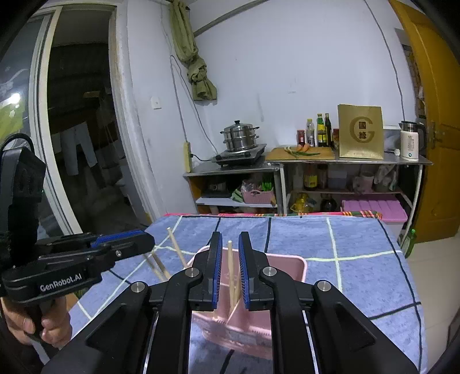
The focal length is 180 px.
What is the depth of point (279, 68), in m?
1.138
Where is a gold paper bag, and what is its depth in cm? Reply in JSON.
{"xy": [360, 124], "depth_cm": 71.6}
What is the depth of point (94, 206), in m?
2.667
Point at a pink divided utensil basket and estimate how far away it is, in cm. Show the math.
Location: (254, 196)
Edges: (243, 198), (273, 196)
Size in pixels = √((273 - 243)² + (198 - 196)²) = 30 px
Real size ≈ 21.6 cm
Depth = focal length · real size / size in pixels = 180 · 21.6 / 30 = 129.6 cm
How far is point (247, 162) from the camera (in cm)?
114.7
